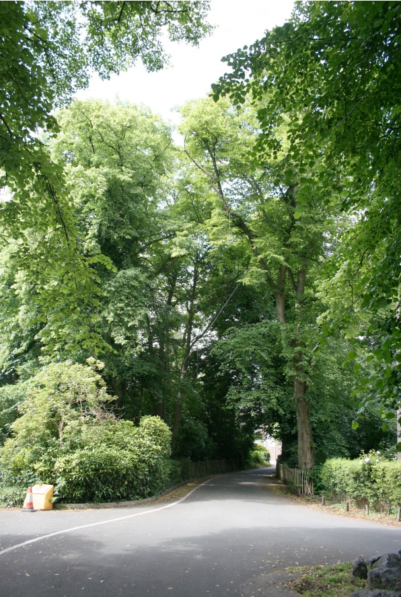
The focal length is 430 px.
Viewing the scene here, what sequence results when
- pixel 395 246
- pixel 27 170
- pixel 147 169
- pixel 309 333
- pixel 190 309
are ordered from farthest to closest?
pixel 190 309 → pixel 147 169 → pixel 309 333 → pixel 27 170 → pixel 395 246

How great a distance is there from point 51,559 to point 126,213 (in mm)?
15310

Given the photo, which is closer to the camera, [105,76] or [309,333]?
[105,76]

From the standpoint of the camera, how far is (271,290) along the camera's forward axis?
2017cm

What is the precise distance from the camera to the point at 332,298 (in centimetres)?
920

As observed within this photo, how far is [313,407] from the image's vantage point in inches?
772

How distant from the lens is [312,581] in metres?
5.36

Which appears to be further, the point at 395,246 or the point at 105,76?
the point at 105,76

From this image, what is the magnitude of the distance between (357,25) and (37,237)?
276 inches

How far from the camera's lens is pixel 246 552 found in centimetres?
707

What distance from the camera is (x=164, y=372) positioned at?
68.9 ft

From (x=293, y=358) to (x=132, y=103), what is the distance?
15644mm

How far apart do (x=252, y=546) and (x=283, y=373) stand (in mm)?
11211

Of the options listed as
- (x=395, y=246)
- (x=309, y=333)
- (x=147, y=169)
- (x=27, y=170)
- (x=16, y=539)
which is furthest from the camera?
(x=147, y=169)

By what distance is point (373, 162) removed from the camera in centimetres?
535

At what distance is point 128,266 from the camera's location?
19.7 metres

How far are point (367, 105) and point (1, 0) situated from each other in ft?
13.8

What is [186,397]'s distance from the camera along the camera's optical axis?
77.9 feet

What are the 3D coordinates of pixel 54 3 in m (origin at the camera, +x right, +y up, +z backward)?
(-1.99, 4.03, -5.89)

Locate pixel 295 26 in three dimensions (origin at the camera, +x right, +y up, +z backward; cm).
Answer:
(112, 322, -512)

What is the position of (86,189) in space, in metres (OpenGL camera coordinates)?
(-3.99, 3.83, -15.15)

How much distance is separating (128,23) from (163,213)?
15.5m

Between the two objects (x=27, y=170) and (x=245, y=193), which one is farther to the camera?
(x=245, y=193)
